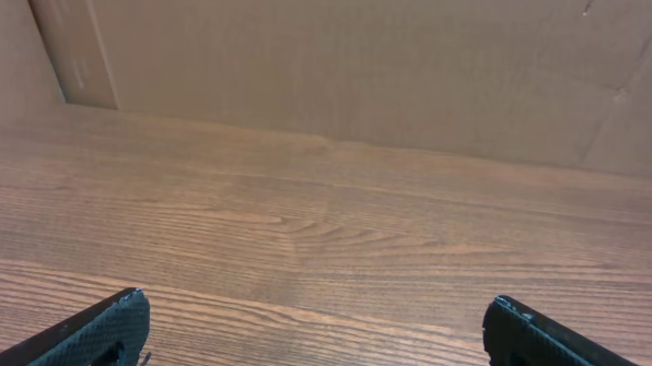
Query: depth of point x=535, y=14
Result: around 48.9 cm
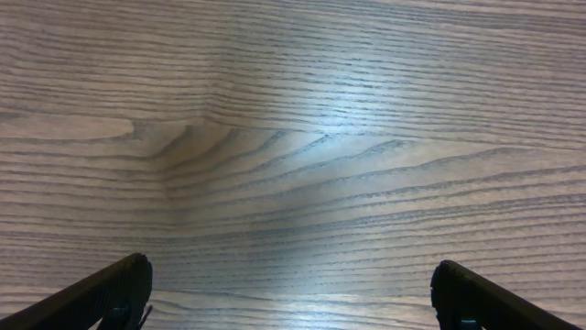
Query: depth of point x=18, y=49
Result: around 19.1 cm
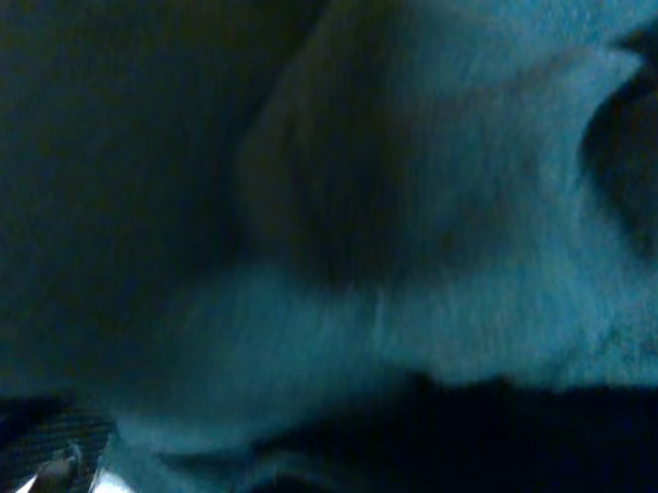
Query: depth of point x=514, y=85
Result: around 9.0 cm
